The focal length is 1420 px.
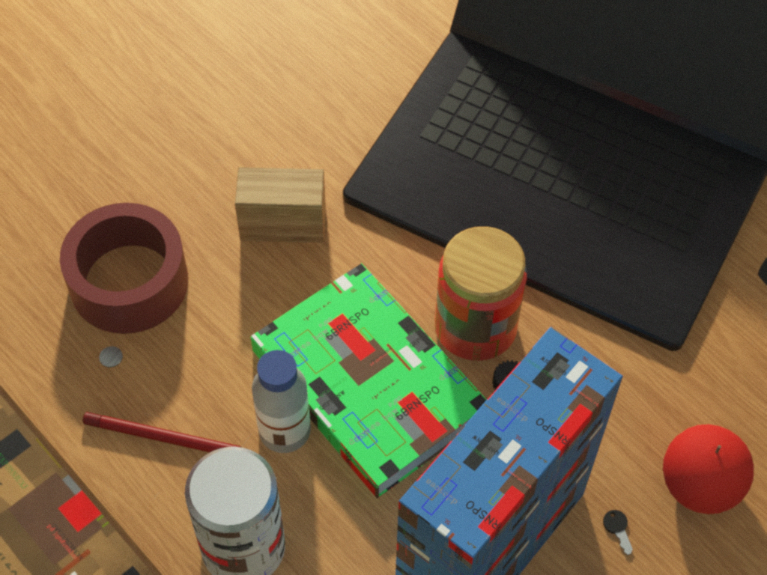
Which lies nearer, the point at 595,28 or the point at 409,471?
the point at 409,471

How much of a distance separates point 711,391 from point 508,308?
0.197 metres

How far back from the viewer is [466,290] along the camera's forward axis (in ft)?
3.646

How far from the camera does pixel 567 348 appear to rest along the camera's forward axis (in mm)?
971

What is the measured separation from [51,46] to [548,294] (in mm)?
545

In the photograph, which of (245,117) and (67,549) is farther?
(67,549)

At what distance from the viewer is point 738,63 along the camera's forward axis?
1269mm

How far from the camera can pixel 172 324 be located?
3.998 feet

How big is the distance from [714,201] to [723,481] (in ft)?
0.975

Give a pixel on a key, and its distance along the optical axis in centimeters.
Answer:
(618, 528), 112.3 centimeters

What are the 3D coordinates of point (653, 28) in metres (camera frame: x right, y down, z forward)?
(0.246, -0.236, 1.289)

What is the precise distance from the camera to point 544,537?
1.099 meters

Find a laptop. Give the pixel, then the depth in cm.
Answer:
(587, 147), 130.3 cm

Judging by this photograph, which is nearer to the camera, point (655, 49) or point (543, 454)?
point (543, 454)

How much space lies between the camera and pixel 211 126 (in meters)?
1.328

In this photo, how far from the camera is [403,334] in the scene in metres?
1.186

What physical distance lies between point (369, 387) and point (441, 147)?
0.262 metres

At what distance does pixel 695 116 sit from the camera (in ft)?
4.289

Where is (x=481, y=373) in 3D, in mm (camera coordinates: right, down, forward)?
(83, 73, 1196)
